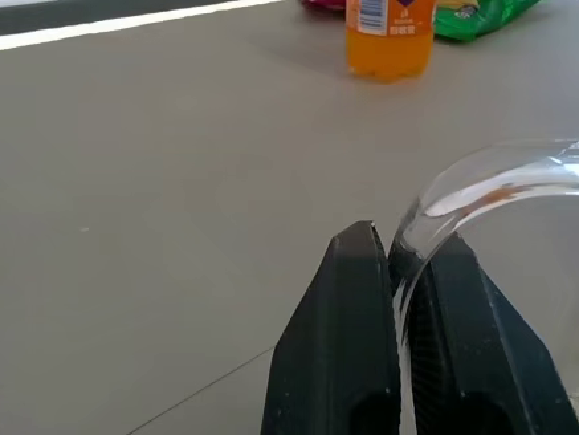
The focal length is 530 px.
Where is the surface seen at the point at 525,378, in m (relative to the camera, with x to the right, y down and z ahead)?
(0.028, 0.019, 0.060)

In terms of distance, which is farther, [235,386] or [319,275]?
[235,386]

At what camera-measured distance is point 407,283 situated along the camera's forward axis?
0.257ft

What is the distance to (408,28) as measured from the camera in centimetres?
34.3

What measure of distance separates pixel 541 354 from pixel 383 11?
316mm

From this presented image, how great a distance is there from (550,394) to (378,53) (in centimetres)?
33.0

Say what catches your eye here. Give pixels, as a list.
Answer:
- pinched glass handle [533, 185]

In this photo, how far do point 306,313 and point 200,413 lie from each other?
97 millimetres

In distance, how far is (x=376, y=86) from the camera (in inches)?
14.37

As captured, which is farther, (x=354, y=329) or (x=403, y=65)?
(x=403, y=65)

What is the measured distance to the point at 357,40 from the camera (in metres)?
0.361

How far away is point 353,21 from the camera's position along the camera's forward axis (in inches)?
14.06

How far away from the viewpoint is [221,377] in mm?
164

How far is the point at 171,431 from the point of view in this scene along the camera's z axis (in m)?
0.149

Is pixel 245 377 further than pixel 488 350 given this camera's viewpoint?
Yes

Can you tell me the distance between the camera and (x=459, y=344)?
0.063 metres

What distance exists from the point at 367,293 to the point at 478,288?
0.015 meters

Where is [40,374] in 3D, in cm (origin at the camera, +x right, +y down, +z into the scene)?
(-7.7, 4.9, 17.0)
